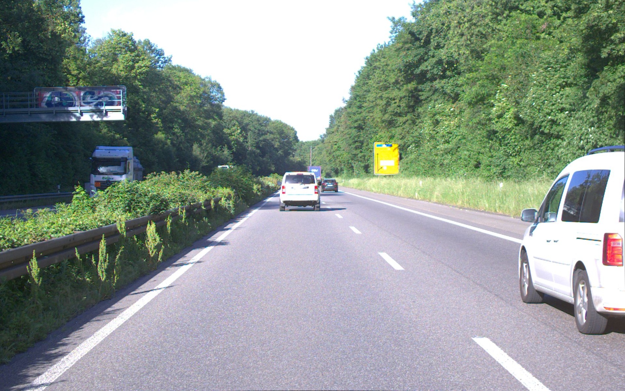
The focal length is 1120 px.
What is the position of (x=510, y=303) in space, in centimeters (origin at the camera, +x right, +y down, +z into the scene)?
(240, 133, 1340)

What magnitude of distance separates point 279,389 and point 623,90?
1273 inches

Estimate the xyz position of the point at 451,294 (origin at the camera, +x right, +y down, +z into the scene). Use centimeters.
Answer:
(181, 132, 1436)

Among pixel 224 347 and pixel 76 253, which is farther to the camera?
pixel 76 253

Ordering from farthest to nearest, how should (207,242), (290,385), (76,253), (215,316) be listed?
1. (207,242)
2. (76,253)
3. (215,316)
4. (290,385)

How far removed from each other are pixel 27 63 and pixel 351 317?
212ft

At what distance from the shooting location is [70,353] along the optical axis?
9.46 meters

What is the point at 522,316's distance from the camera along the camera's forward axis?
12196 millimetres

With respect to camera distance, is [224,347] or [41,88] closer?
[224,347]

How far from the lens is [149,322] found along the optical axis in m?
11.5

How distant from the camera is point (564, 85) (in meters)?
48.5

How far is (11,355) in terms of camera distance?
29.4 feet

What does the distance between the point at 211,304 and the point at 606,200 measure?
4.92m

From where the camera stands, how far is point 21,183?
74.3 meters

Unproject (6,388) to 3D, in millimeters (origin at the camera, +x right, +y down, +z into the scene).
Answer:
(-2173, 1396, 7959)

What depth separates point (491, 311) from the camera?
1259cm

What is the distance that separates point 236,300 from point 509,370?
549 cm

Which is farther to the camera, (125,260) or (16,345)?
(125,260)

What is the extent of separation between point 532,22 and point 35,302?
53413 mm

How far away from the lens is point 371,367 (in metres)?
8.87

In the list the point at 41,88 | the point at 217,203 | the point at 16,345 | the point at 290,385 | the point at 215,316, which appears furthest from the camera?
the point at 41,88

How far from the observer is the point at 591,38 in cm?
3943

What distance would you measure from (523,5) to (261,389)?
216 feet
